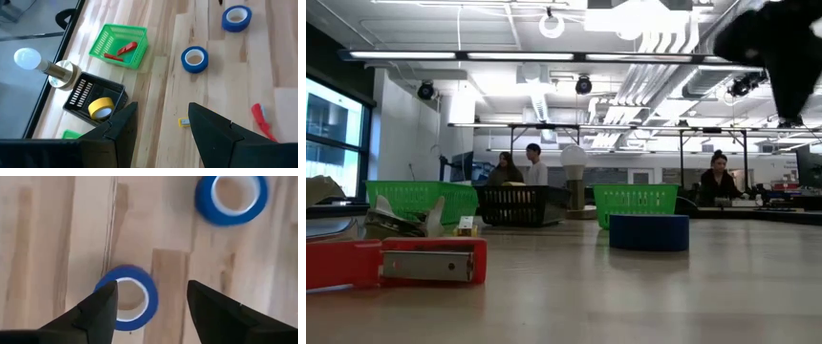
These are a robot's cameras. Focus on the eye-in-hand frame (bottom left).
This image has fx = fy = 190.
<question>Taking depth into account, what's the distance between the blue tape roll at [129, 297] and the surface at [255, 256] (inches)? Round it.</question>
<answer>It comes to 6in.</answer>
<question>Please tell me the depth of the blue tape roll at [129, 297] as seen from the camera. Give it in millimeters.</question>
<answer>211mm.</answer>
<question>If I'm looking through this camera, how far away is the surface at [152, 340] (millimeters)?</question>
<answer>The camera is 228mm from the surface at [152, 340].</answer>
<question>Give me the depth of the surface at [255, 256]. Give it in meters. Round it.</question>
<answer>About 0.22m from the camera.</answer>
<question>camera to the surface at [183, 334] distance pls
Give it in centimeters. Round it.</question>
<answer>Its depth is about 23cm.</answer>
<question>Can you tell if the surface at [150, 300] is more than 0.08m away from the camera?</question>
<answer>Yes.</answer>
